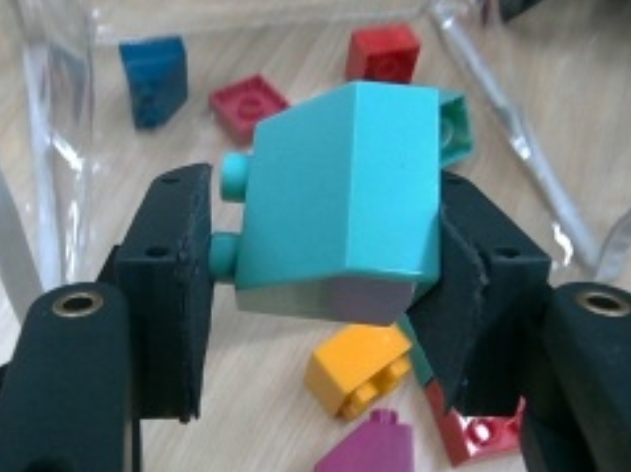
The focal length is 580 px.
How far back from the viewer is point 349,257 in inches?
3.65

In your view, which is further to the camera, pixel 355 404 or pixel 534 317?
pixel 355 404

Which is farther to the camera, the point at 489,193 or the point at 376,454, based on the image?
the point at 489,193

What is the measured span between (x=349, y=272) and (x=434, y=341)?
20 millimetres

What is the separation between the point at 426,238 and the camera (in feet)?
0.32

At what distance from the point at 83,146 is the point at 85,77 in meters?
0.05

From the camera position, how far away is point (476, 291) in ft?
0.28

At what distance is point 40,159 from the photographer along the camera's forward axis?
26.8 centimetres

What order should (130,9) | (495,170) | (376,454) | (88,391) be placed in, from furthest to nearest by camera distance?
(130,9) > (495,170) > (376,454) > (88,391)

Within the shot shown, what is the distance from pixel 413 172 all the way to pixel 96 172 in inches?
8.35

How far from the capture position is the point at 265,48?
334 mm

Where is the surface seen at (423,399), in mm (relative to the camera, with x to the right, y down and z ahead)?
(42, 65, 231)

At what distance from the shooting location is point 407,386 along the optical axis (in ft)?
0.76

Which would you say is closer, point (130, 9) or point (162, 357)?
point (162, 357)

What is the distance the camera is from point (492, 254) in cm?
8.4

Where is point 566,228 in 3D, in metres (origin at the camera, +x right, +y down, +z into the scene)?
(0.118, -0.004, 0.280)

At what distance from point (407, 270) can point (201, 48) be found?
0.27m

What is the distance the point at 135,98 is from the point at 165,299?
0.716 feet

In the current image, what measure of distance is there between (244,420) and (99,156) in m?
0.15

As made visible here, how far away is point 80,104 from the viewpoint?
292 mm

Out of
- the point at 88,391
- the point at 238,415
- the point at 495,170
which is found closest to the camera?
the point at 88,391

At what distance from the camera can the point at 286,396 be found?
224 millimetres

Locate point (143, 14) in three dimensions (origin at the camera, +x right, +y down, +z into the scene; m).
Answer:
(-0.104, -0.134, 0.339)
